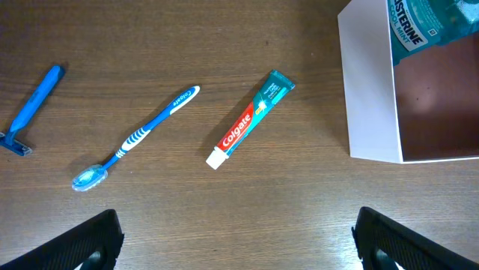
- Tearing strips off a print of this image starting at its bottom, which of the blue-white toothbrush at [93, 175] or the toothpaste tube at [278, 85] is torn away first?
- The blue-white toothbrush
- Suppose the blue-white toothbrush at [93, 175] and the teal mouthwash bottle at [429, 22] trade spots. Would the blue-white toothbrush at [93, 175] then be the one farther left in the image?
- No
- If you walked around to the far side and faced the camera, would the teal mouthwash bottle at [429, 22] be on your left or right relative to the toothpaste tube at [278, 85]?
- Left
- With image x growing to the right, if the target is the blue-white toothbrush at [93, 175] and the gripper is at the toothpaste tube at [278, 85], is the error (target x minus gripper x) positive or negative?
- Negative
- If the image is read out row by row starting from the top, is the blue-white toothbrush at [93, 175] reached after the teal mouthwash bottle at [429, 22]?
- Yes
